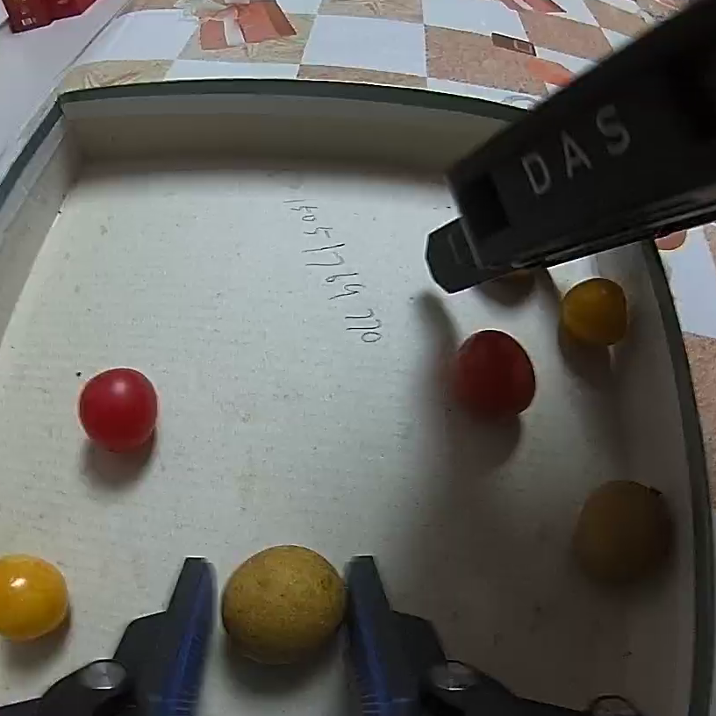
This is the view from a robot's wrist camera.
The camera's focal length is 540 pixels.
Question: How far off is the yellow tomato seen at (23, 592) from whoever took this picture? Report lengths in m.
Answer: 0.116 m.

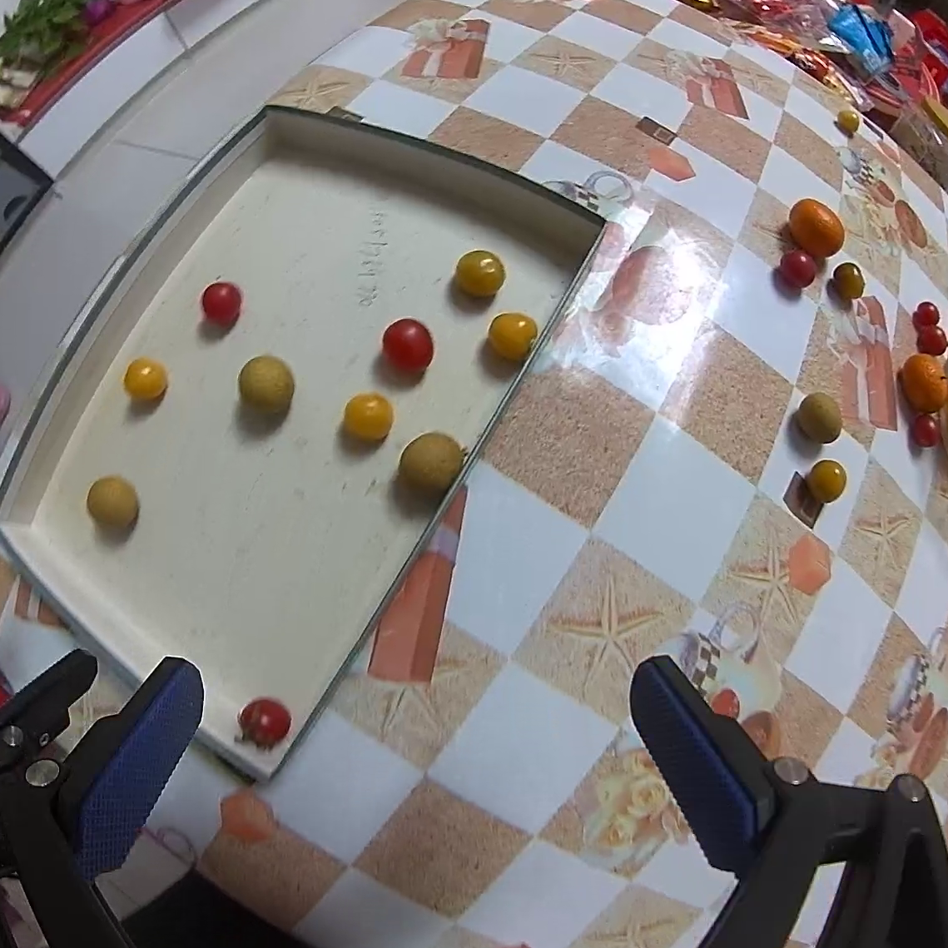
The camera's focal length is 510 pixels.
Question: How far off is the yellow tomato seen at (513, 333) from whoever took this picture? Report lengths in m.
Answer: 0.210 m.

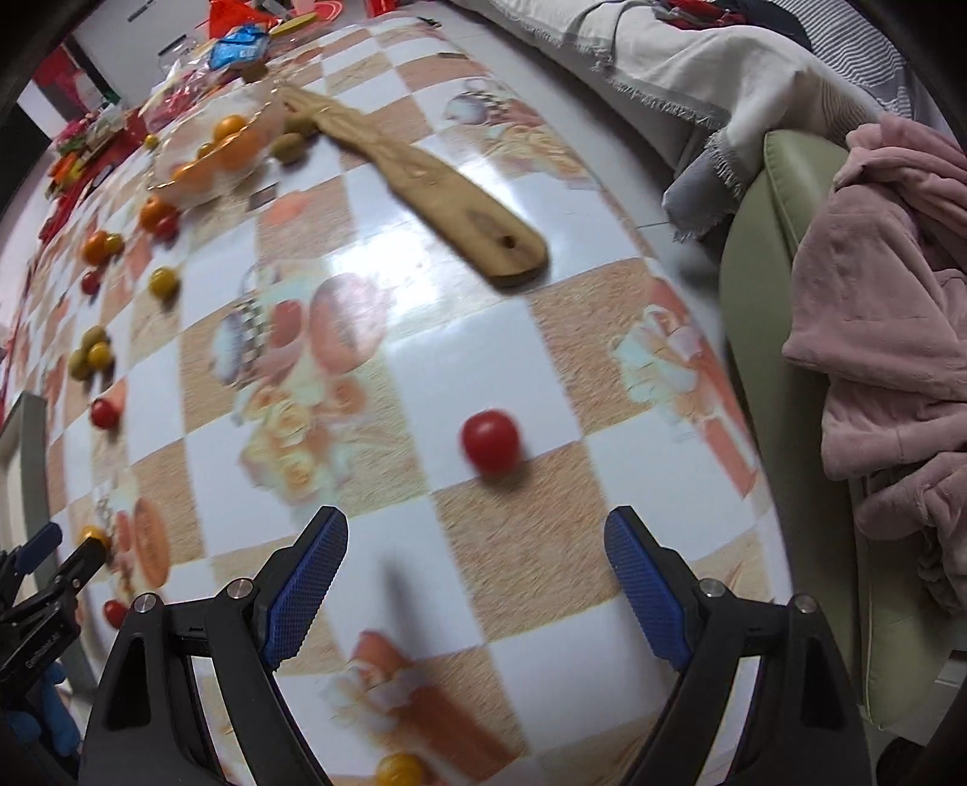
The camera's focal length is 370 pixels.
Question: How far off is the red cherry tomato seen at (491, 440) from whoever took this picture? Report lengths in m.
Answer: 0.130 m.

